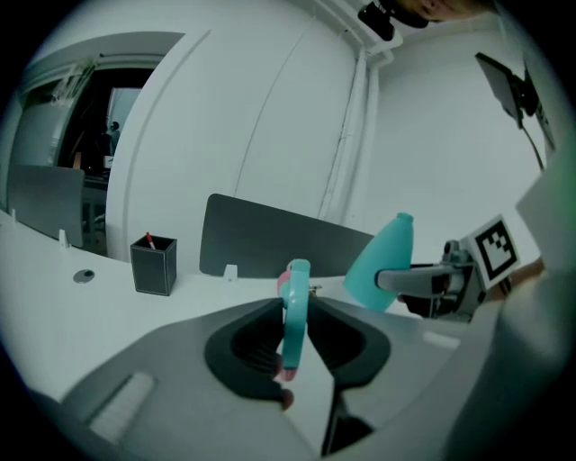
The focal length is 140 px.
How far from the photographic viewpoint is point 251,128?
0.51 m

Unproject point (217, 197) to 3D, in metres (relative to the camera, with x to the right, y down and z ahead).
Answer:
(-0.183, -0.081, 0.315)

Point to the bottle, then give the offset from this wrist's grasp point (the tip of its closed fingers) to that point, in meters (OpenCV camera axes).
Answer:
(382, 263), offset (0.107, -0.012, 0.037)

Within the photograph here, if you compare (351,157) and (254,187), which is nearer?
(254,187)

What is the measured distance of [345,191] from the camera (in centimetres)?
85.2

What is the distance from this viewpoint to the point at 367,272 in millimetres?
156

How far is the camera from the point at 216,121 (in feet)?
1.42

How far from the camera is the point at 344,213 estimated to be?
0.88 meters

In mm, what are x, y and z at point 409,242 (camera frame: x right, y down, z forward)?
(160, 17, 145)

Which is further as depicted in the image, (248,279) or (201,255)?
(248,279)

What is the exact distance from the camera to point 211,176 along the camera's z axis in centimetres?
49.2

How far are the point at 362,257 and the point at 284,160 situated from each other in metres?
0.60

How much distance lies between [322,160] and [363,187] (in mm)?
323

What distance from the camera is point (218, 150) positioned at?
0.47 m

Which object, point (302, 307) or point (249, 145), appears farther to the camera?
point (249, 145)

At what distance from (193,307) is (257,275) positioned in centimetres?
21.8

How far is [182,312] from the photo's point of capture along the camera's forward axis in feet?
0.71

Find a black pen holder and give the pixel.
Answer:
(152, 265)

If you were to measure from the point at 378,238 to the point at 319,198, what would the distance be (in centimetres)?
65.0
